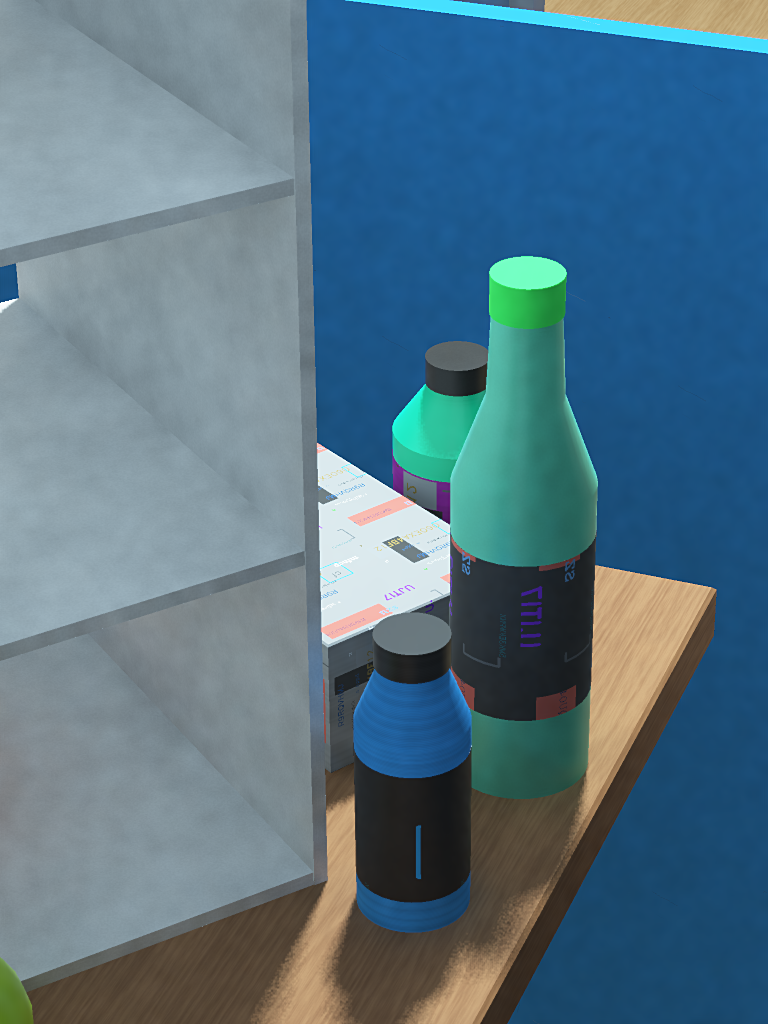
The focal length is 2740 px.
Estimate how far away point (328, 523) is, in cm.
123.0
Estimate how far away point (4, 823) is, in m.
1.137
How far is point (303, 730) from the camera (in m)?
1.077
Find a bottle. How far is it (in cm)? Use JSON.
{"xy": [412, 780], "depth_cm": 104.6}
